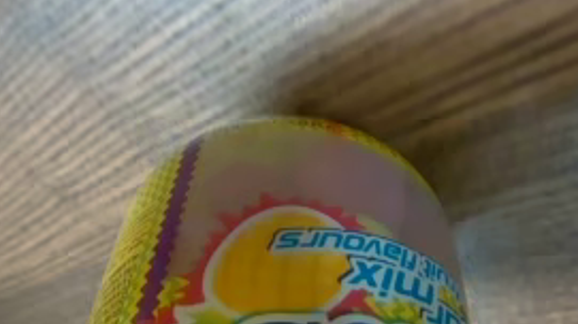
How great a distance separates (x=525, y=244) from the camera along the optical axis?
4.92 inches

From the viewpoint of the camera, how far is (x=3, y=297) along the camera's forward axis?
0.778ft

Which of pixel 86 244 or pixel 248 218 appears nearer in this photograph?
pixel 248 218

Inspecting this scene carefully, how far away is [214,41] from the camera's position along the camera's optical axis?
12.4 centimetres

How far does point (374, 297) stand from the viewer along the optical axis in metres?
0.082

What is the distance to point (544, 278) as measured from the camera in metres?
0.128

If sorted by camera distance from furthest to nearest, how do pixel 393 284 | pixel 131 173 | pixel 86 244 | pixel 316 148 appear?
pixel 86 244 > pixel 131 173 > pixel 316 148 > pixel 393 284

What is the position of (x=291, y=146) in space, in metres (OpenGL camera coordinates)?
(0.000, 0.002, -0.107)

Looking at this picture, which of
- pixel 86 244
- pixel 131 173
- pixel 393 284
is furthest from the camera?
pixel 86 244

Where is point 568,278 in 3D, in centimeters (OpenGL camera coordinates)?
(5.1, -2.1, -12.6)

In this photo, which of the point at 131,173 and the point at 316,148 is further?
the point at 131,173

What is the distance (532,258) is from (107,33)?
9.0cm

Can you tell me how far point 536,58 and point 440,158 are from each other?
0.025 metres

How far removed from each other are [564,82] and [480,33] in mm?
14

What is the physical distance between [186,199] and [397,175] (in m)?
0.033

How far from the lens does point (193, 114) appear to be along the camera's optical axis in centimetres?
13.8

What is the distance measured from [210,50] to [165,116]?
22mm

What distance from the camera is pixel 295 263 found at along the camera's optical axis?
84 mm

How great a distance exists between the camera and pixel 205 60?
0.419 ft

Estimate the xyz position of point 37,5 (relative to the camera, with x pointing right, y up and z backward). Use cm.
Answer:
(-4.9, 3.0, -13.6)

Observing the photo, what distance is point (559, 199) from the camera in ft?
0.380

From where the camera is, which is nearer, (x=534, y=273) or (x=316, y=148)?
(x=316, y=148)
